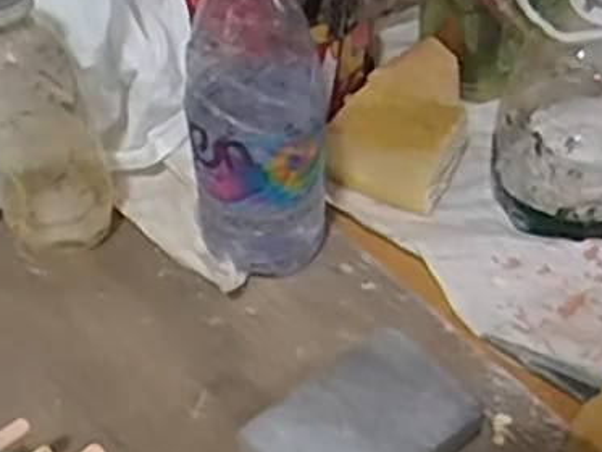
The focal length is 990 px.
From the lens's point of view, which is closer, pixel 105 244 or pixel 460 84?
pixel 105 244

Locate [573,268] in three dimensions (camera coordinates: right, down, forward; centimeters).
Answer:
(15.7, 2.5, 56.3)

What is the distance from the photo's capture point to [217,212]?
535 millimetres

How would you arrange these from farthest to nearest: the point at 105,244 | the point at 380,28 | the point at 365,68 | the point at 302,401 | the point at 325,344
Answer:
the point at 380,28
the point at 365,68
the point at 105,244
the point at 325,344
the point at 302,401

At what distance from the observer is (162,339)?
536mm

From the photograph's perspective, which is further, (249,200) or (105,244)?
(105,244)

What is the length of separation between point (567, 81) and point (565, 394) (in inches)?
8.01

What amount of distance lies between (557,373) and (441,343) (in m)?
0.063

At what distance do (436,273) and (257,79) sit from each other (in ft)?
0.542

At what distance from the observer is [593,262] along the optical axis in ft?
1.845

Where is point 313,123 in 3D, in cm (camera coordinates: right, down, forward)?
(0.7, -5.1, 49.7)

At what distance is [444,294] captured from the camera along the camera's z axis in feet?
1.825

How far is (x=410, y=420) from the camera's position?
46.4 cm

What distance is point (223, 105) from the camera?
0.477m

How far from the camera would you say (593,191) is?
0.551 meters

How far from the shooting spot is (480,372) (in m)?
0.510

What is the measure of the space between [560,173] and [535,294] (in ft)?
0.229

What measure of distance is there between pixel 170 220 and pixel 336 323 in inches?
4.67

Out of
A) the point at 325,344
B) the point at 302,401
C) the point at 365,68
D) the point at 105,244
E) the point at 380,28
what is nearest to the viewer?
the point at 302,401

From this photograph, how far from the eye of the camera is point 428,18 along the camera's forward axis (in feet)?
2.176

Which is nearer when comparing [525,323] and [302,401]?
[302,401]

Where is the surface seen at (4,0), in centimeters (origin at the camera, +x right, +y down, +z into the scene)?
(-13.8, -10.5, 47.8)

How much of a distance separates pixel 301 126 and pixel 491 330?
0.522 feet
